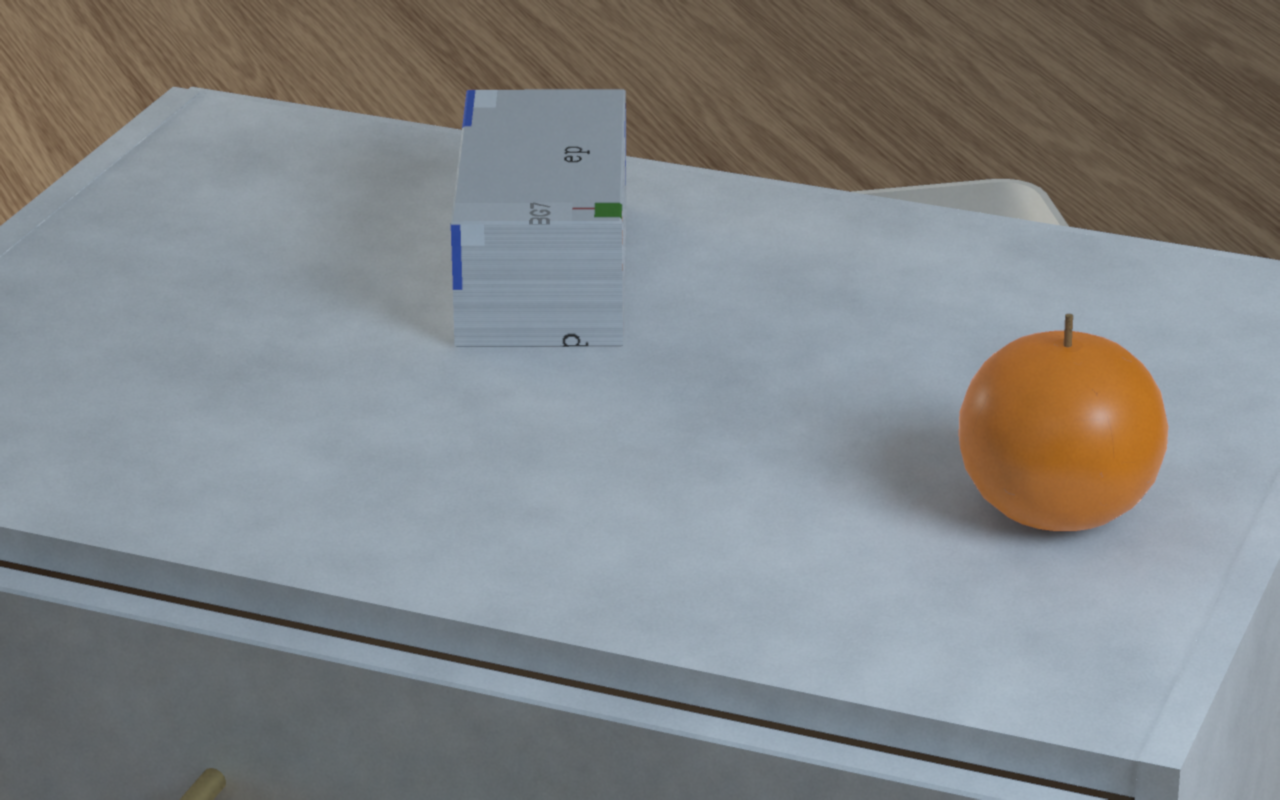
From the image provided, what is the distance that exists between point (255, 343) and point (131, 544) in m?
0.133

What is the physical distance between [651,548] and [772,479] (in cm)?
5.6

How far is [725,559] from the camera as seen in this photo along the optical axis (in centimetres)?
111.9

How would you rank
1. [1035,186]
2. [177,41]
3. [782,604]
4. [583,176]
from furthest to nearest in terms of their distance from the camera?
[177,41] → [1035,186] → [583,176] → [782,604]

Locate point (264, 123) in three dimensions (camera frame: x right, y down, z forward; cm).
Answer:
(-14.1, -10.4, 140.0)

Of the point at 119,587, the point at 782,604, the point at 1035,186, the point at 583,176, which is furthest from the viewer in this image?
the point at 1035,186

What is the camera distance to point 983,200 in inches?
84.13

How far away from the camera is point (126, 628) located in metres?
1.123

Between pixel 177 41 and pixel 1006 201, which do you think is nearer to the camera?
pixel 1006 201

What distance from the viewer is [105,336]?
1249mm

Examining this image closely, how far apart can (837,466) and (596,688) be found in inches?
6.01

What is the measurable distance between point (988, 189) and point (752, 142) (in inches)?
8.05

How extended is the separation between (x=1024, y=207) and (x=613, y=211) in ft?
3.085

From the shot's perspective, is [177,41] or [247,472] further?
[177,41]

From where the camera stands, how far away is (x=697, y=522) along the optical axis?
44.83 inches

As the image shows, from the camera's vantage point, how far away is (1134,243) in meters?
1.306

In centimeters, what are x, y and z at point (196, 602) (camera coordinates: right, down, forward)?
(-15.7, 7.2, 132.6)

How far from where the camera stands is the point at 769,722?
1256 mm

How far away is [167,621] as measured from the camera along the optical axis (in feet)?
3.664

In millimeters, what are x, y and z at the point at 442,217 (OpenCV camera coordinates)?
(-70, -65, 1328)

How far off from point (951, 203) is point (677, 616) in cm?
107.1

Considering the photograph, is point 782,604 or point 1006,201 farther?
point 1006,201

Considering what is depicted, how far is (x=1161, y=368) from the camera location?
1.225 metres
